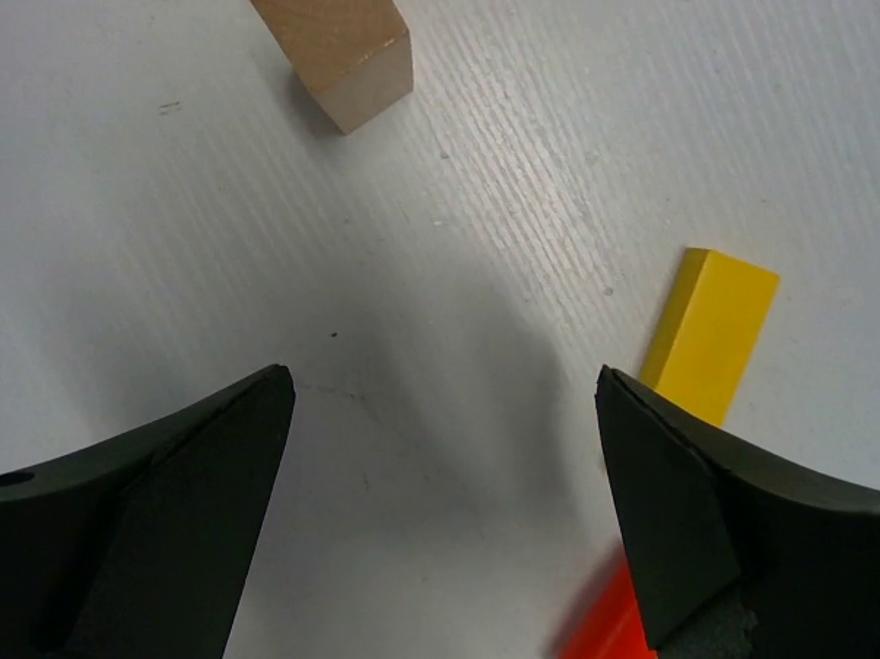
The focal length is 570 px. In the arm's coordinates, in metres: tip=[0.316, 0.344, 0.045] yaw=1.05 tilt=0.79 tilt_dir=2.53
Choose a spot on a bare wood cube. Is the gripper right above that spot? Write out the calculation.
Bare wood cube: pixel (333, 38)
Going straight down, the gripper lands at: (439, 362)
Gap right in the picture ≈ -0.023 m
Gap up in the picture ≈ 0.077 m
Picture right, in the arm's axes = (cos(yaw), sin(yaw)) = (cos(1.05), sin(1.05)) = (0.498, 0.867)
Picture up, in the arm's axes = (-sin(yaw), cos(yaw)) = (-0.867, 0.498)
Move = gap right × picture right + gap up × picture up = -0.023 × (0.498, 0.867) + 0.077 × (-0.867, 0.498) = (-0.078, 0.018) m
Target = tip + move = (0.316, 0.344) + (-0.078, 0.018) = (0.238, 0.362) m
Distance to move = √((-0.078)² + 0.018²) = 0.080 m
Lined up (within 0.02 m)? 0.080 ≥ 0.02, so no
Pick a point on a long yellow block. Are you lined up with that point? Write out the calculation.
Long yellow block: pixel (712, 336)
Going straight down, the gripper lands at: (439, 362)
Gap right in the picture ≈ 0.081 m
Gap up in the picture ≈ 0.010 m
Picture right, in the arm's axes = (cos(yaw), sin(yaw)) = (cos(1.05), sin(1.05)) = (0.498, 0.867)
Picture up, in the arm's axes = (-sin(yaw), cos(yaw)) = (-0.867, 0.498)
Move = gap right × picture right + gap up × picture up = 0.081 × (0.498, 0.867) + 0.010 × (-0.867, 0.498) = (0.032, 0.075) m
Target = tip + move = (0.316, 0.344) + (0.032, 0.075) = (0.348, 0.419) m
Distance to move = √(0.032² + 0.075²) = 0.082 m
Lined up (within 0.02 m)? 0.082 ≥ 0.02, so no
